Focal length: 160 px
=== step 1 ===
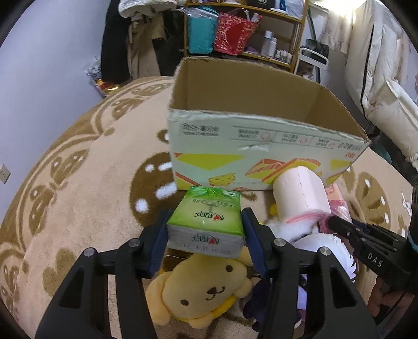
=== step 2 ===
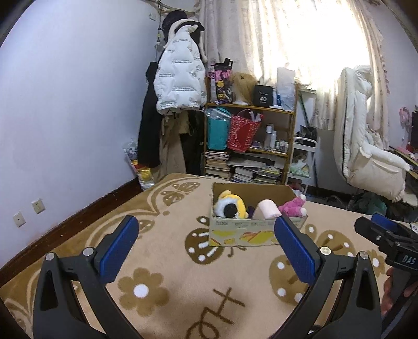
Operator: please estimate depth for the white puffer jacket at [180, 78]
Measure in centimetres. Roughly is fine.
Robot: 90cm
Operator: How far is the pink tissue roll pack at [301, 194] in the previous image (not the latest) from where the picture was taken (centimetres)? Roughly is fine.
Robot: 14cm
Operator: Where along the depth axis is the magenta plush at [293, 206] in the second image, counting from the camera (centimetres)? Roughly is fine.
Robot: 37cm
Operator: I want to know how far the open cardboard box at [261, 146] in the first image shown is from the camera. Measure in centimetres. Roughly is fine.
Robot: 13cm
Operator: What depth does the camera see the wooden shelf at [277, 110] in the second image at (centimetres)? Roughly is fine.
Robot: 103cm
